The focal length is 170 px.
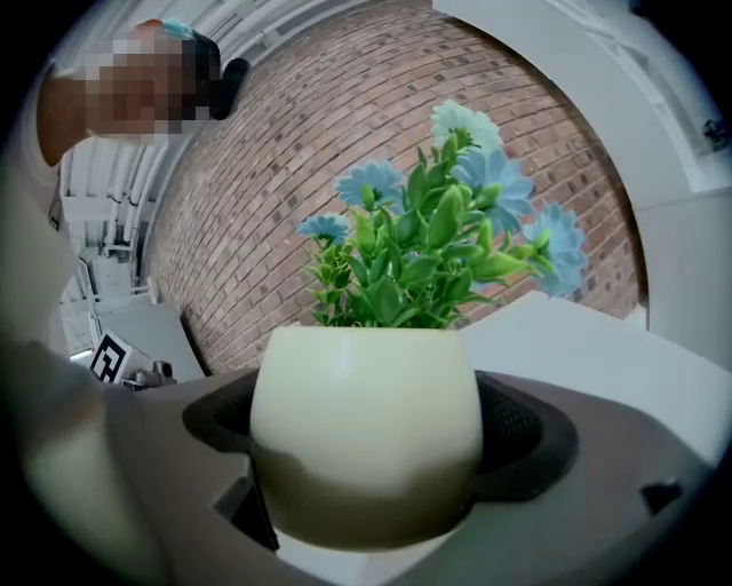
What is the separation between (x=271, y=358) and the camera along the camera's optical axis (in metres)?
0.06

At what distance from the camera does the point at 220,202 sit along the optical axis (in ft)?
1.95

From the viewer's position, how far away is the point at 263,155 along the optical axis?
504mm

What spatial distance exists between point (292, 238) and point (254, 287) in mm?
256

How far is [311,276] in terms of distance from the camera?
1.706 feet

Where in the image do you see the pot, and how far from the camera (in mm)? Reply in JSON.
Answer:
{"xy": [364, 418], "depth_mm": 47}

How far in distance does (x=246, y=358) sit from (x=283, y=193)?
28.31 inches

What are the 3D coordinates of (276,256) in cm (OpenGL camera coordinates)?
(-30.7, 11.9, -54.7)

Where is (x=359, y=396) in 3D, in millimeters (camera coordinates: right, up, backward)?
(-2, -33, -49)

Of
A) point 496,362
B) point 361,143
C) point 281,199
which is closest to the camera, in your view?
point 496,362

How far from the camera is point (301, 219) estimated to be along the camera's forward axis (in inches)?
19.74

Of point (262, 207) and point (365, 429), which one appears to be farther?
point (262, 207)

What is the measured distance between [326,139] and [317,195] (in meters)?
0.20

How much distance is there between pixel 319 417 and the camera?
0.155ft

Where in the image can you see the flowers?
(440, 242)

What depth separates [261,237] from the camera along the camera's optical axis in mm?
553

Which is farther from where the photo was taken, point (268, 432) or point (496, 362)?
point (496, 362)

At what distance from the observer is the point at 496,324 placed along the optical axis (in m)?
0.34
